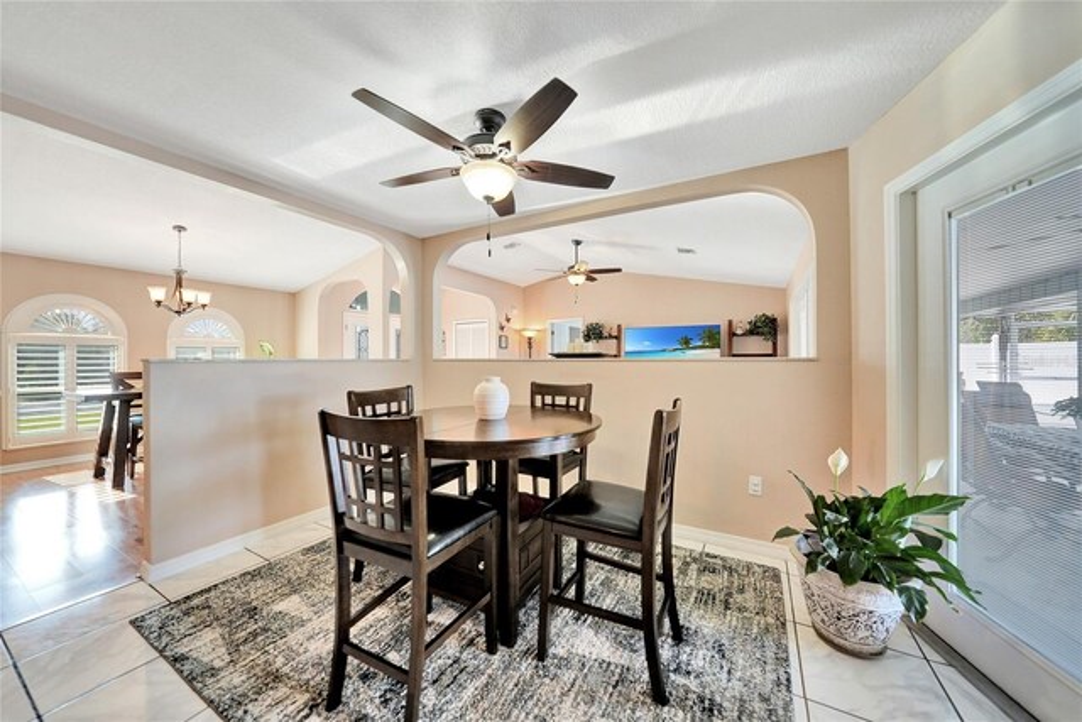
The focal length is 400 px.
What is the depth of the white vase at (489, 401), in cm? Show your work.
Edge pixels: (491, 376), (491, 421)
Real size ≈ 22.6 cm
Apparent size = 421 - 376 = 45 px
Depth = focal length × real size / apparent size = 400 × 22.6 / 45 = 200.9 cm
